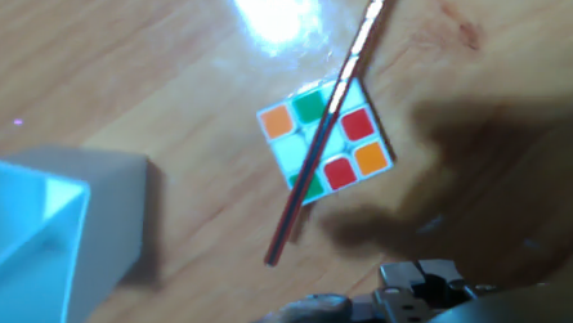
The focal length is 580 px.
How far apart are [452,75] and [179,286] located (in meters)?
0.217

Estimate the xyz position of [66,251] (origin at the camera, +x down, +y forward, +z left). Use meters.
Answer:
(0.056, 0.375, 0.137)

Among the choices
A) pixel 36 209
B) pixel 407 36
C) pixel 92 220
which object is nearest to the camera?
pixel 92 220

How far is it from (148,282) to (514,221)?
0.235m

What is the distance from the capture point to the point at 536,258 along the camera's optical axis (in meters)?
0.360

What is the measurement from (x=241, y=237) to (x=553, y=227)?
0.194 m

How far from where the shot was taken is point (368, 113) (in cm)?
29.7

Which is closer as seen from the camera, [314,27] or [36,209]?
[314,27]

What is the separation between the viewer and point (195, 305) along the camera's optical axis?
383 millimetres

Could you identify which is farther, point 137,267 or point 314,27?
point 137,267

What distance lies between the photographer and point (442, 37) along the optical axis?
34.1 centimetres

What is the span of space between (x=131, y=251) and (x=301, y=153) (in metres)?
0.129

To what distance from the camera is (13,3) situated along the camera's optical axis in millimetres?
358

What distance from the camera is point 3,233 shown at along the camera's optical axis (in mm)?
338

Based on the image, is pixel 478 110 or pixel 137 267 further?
pixel 137 267

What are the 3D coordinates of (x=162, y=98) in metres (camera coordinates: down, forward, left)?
(-0.039, 0.361, 0.076)

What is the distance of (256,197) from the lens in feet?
1.205

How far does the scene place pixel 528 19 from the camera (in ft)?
1.100

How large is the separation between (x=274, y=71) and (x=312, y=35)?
0.031 meters

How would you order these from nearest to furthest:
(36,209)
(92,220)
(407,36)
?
1. (92,220)
2. (407,36)
3. (36,209)

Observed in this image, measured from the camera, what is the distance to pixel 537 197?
353 mm

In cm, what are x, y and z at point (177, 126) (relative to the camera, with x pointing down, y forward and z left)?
(-2.2, 36.3, 6.7)

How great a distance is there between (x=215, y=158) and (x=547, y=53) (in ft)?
0.689
